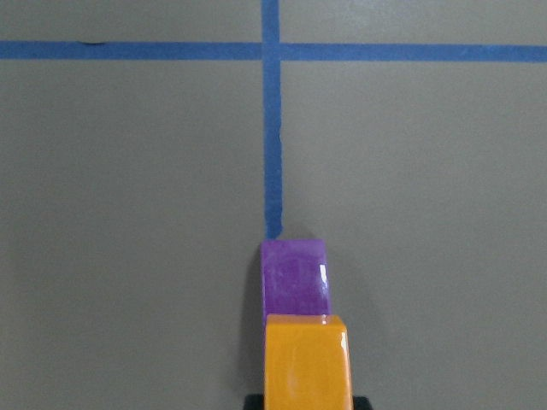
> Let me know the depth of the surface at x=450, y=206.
22 centimeters
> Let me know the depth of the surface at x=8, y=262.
20 centimeters
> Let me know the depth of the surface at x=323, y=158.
21 centimeters
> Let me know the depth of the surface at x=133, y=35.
21 centimeters
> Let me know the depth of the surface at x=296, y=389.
14 centimeters
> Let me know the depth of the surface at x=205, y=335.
20 centimeters
